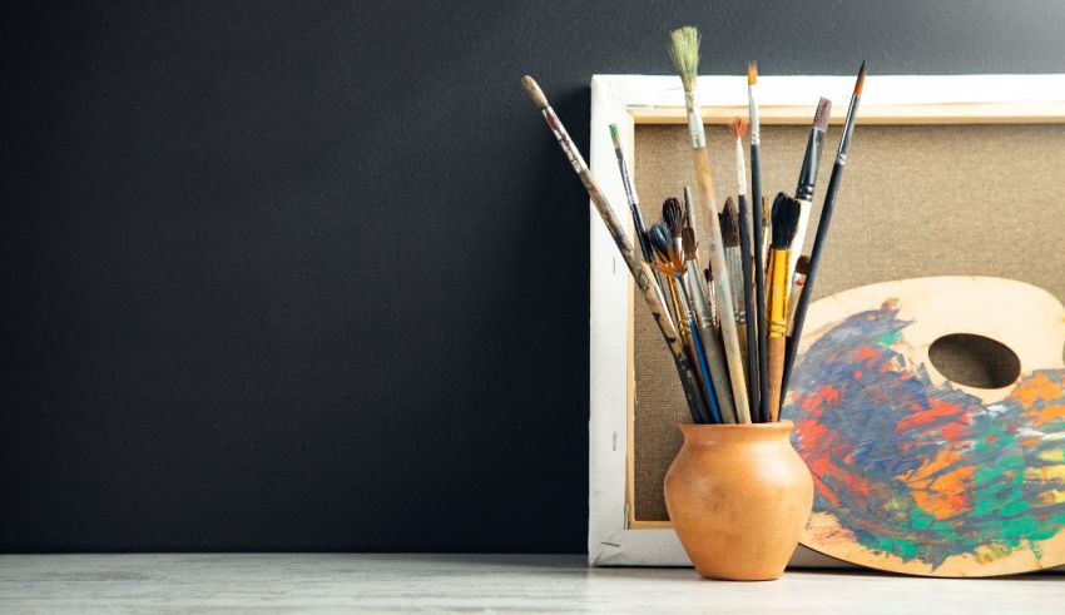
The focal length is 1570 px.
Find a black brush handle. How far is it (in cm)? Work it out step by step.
Pixel: (758, 276)
Opposite edges: (756, 143), (763, 421)
Size in pixels = sqrt((763 - 756)^2 + (421 - 143)^2) = 278 px
Real size ≈ 17.6 cm
Depth = focal length * real size / size in pixels = 1570 * 17.6 / 278 = 99.4 cm
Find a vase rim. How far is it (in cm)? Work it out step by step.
Pixel: (736, 431)
Opposite edges: (683, 432), (793, 428)
Size in pixels = sqrt((793 - 683)^2 + (432 - 428)^2) = 110 px
Real size ≈ 6.8 cm
Depth = focal length * real size / size in pixels = 1570 * 6.8 / 110 = 97.1 cm
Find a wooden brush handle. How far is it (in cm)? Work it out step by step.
Pixel: (628, 256)
Opposite edges: (530, 78), (708, 421)
Size in pixels = sqrt((708 - 530)^2 + (421 - 78)^2) = 386 px
Real size ≈ 24.6 cm
Depth = focal length * real size / size in pixels = 1570 * 24.6 / 386 = 100.1 cm
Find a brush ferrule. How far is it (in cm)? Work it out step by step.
Pixel: (778, 292)
Opposite edges: (777, 336), (778, 249)
Size in pixels = sqrt((778 - 777)^2 + (336 - 249)^2) = 87 px
Real size ≈ 5.5 cm
Depth = focal length * real size / size in pixels = 1570 * 5.5 / 87 = 99.3 cm
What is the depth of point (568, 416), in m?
1.125
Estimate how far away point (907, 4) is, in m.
1.136
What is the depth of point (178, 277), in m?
1.138
